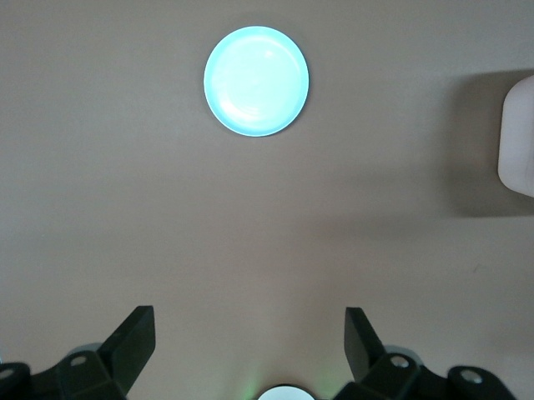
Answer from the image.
The true width of the blue plate seen at (256, 78) is eighteen centimetres.
